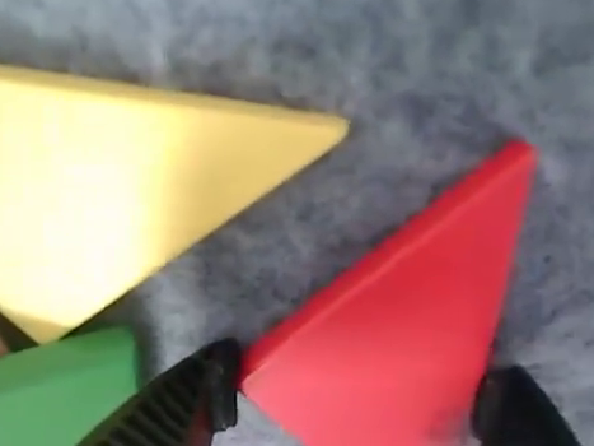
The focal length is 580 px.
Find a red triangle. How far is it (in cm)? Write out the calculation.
Position in the image: (391, 330)
Endpoints: (302, 306), (492, 350)
Size in pixels = √((492 − 302)² + (350 − 306)²) = 195 px
Physical size ≈ 3.6 cm
Distance = focal length × physical size ÷ size in pixels = 580 × 3.6 ÷ 195 = 10.7 cm
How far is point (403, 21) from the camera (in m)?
0.086
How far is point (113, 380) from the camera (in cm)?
10.5
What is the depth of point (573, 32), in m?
0.086
